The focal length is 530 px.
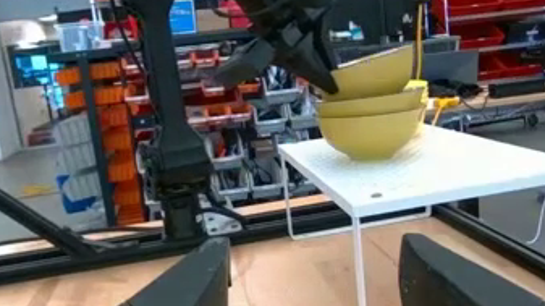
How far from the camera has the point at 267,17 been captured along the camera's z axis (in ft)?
1.582

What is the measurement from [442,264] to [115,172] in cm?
306.8

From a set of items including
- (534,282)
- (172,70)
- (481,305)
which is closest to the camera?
(481,305)

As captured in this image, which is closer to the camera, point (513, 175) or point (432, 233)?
point (513, 175)

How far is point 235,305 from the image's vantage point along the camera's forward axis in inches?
22.53

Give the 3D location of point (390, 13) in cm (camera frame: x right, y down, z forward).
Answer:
(112.9, -133.1, 506.4)

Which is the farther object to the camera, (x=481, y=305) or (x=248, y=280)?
(x=248, y=280)

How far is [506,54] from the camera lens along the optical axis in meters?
4.322

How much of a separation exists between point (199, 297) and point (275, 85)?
8.339 ft

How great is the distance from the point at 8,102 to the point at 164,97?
517.7cm

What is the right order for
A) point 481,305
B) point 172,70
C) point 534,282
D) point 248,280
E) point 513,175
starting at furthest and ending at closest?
point 172,70 > point 248,280 > point 534,282 > point 513,175 > point 481,305

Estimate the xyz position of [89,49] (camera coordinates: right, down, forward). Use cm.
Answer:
(-102.5, -57.8, 289.7)

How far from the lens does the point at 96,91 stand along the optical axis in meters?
2.928

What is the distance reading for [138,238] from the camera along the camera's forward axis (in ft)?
2.625

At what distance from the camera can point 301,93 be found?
2.549m

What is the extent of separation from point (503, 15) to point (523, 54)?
65.5cm

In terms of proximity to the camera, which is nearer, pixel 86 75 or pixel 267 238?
pixel 267 238

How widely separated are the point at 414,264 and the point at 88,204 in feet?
11.221

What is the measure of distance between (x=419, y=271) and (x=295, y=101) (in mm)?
2500

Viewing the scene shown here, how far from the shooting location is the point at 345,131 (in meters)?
0.537

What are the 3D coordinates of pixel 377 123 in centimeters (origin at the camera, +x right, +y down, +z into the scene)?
(10.6, -2.9, 53.1)

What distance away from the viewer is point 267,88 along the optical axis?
2.595m

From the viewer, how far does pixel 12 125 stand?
204.90 inches
